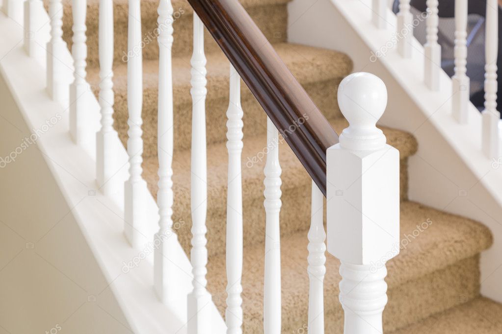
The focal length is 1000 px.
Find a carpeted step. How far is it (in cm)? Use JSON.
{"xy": [252, 187], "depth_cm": 241.5}
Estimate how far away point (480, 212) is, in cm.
264.8
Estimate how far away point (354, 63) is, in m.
2.95
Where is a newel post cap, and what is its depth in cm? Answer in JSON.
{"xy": [362, 111], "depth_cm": 163.9}
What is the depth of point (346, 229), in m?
1.70
